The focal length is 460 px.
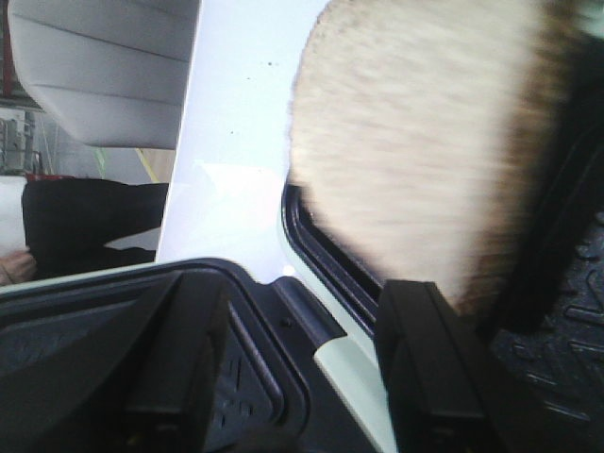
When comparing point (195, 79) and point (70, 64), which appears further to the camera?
point (70, 64)

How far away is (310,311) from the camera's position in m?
0.231

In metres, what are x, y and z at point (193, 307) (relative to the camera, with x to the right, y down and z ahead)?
(-0.024, 0.022, 0.101)

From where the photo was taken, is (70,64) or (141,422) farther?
(70,64)

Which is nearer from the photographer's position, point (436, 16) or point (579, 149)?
point (579, 149)

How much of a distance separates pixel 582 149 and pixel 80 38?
1.234 metres

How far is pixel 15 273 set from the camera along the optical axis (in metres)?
1.138

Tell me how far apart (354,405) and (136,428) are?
0.134 meters

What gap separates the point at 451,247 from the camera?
16.2 centimetres

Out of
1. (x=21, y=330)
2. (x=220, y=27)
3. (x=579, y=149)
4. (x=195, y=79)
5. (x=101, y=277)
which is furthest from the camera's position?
(x=195, y=79)

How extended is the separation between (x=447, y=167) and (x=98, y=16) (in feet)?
3.832

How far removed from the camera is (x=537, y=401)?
0.073 m

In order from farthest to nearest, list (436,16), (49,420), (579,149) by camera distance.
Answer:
(436,16)
(579,149)
(49,420)

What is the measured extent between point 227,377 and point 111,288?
0.076 meters

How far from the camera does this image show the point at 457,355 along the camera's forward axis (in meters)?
0.086

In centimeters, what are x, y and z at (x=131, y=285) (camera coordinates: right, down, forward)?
(-8.6, 4.0, 23.4)

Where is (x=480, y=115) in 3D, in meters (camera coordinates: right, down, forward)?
(0.059, -0.030, 0.154)

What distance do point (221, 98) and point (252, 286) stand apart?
312 mm

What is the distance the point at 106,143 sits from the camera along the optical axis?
3.828 ft

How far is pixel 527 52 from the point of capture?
14.4cm

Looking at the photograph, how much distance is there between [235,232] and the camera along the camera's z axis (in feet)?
1.529

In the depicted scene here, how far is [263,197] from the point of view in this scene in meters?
0.420

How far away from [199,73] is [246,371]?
436 millimetres
